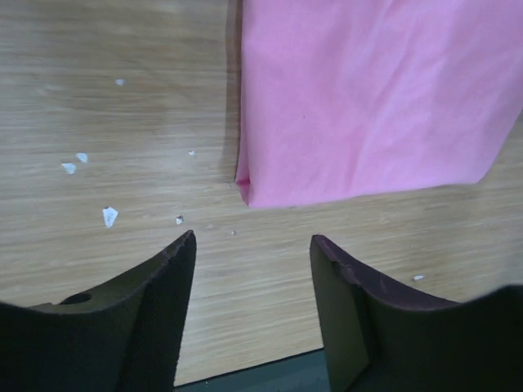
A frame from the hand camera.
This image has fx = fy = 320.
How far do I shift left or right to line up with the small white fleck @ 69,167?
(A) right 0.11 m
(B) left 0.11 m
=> (B) left 0.11 m
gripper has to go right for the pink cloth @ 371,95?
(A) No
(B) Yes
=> (B) Yes
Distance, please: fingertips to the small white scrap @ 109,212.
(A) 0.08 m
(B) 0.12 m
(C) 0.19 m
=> (B) 0.12 m
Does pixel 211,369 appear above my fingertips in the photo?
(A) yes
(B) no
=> (B) no
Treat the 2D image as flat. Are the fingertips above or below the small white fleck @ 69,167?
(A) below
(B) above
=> (A) below
